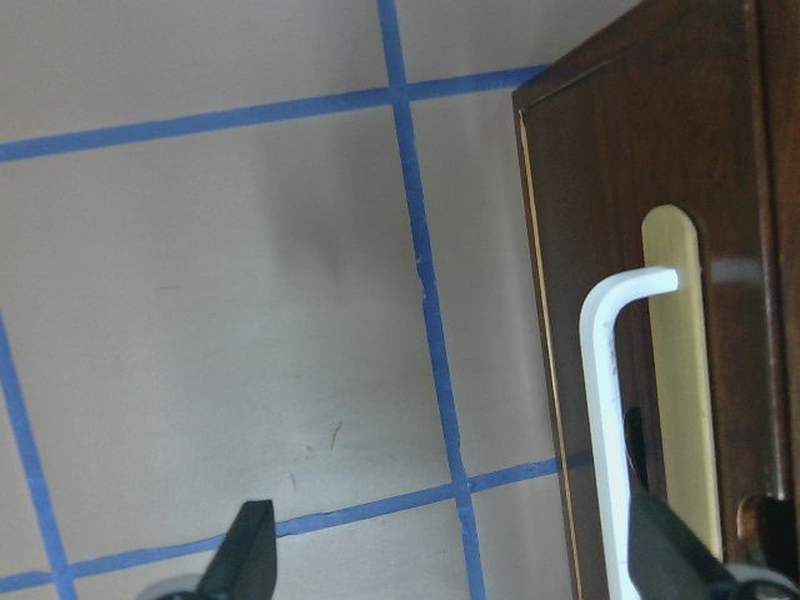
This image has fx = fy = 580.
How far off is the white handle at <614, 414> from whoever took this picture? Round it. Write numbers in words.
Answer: Twenty-one centimetres.
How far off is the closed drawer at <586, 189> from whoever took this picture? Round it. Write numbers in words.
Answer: Twenty-six centimetres.
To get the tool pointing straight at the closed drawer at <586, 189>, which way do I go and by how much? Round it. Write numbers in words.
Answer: Right: seven centimetres, up: ten centimetres.
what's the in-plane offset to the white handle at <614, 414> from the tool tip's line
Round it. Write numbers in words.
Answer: Right: six centimetres, up: one centimetre.
